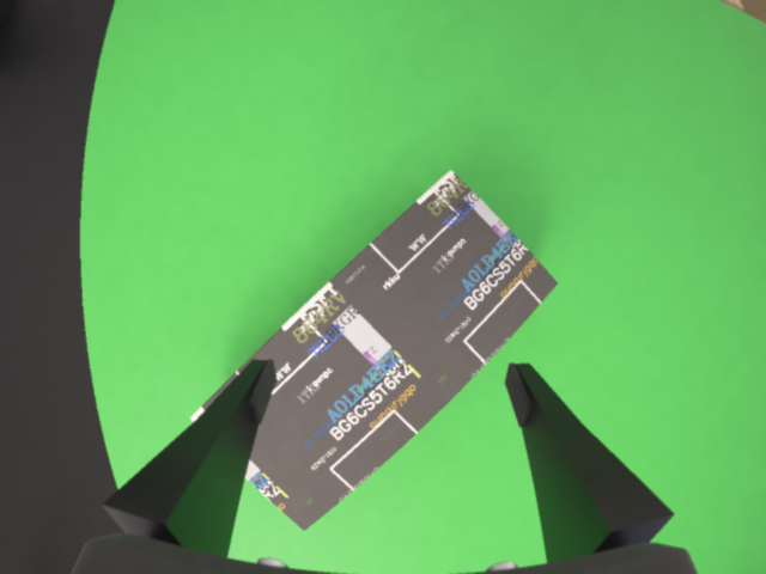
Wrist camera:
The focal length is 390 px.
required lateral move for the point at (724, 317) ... right
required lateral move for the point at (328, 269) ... left
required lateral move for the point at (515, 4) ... right
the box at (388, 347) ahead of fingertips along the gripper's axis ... 46 millimetres
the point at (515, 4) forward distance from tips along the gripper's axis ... 235 millimetres
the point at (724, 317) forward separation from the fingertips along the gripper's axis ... 108 millimetres
